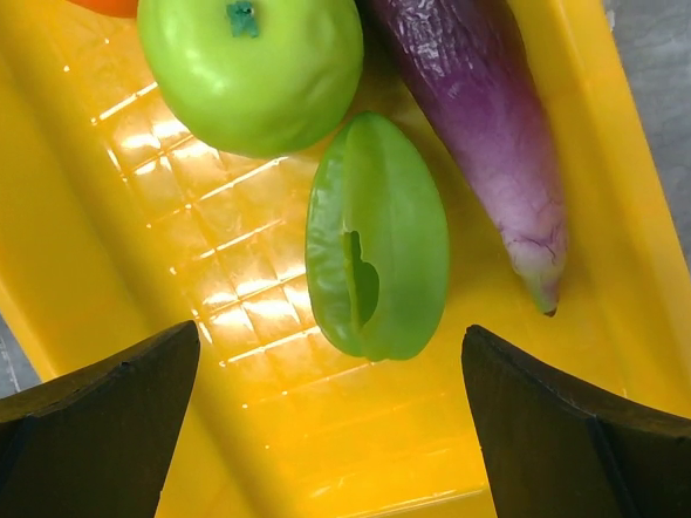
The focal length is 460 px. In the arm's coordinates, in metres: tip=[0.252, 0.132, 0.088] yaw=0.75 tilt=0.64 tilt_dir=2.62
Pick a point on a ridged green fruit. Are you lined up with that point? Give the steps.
Ridged green fruit: at (377, 240)
Going straight down, the gripper lands at: (346, 308)
Offset right in the image ~ 0.011 m
Offset up in the image ~ 0.027 m
Image right, in the arm's axes = (cos(yaw), sin(yaw)) = (cos(0.75), sin(0.75)) = (0.732, 0.682)
Image up, in the arm's axes = (-sin(yaw), cos(yaw)) = (-0.682, 0.732)
Move = offset right * image right + offset up * image up = 0.011 * (0.732, 0.682) + 0.027 * (-0.682, 0.732) = (-0.010, 0.027) m
Target = tip + move = (0.252, 0.132) + (-0.010, 0.027) = (0.242, 0.159) m
Distance to move = sqrt((-0.010)**2 + 0.027**2) = 0.029 m
Lined up (within 0.02 m)? 0.029 >= 0.02, so no
